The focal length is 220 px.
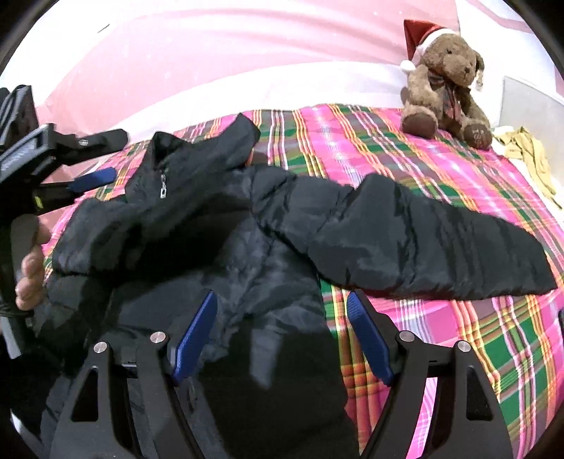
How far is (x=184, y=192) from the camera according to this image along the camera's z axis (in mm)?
308

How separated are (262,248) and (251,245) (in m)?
0.012

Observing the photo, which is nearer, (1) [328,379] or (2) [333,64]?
(1) [328,379]

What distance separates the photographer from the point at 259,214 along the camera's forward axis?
0.821 feet

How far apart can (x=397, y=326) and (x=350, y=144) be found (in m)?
0.415

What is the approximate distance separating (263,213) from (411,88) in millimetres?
591

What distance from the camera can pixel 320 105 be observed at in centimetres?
64.2

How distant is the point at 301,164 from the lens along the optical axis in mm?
394

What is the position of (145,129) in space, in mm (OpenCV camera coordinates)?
(-567, -454, 700)

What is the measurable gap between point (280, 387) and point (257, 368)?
21 mm

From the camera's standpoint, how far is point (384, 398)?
0.397 feet

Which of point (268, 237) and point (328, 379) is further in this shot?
point (268, 237)

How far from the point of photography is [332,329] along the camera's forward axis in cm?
17.6

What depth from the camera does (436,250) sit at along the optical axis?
0.168m

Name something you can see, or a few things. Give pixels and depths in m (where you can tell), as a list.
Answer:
- teddy bear [444,81]
- black padded jacket [219,247]: 0.221 m
- yellowish cloth [529,155]

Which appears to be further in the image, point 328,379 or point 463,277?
point 463,277

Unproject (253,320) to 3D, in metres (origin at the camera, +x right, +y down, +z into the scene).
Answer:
(-0.020, 0.064, 0.159)

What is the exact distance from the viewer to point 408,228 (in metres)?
0.185
